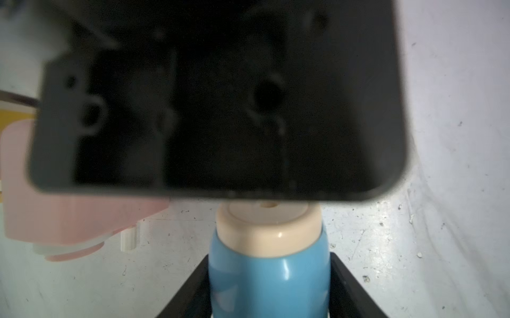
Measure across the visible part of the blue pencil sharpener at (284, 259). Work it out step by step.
Real span ≈ 4.9 cm
Endpoints: (208, 259), (330, 259)
Apparent span = 330 - 208 = 122 px
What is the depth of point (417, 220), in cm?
13.3
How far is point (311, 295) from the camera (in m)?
0.065
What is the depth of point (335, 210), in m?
0.141
